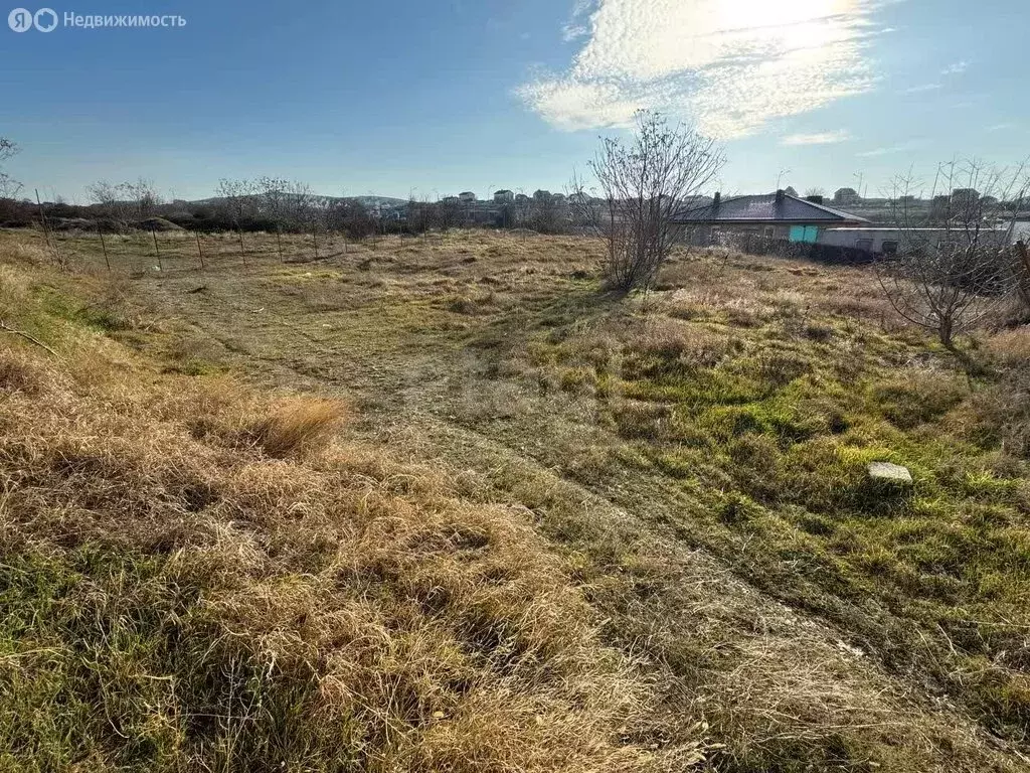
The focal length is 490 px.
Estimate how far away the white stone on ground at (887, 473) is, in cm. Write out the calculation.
Edge pixels: (867, 469), (911, 475)
True span ≈ 33.2 cm
Span in the image = √((911 − 867)² + (475 − 469)²) = 44 px
Depth = focal length × true span ÷ span in the image = 490 × 33.2 ÷ 44 = 369.7 cm
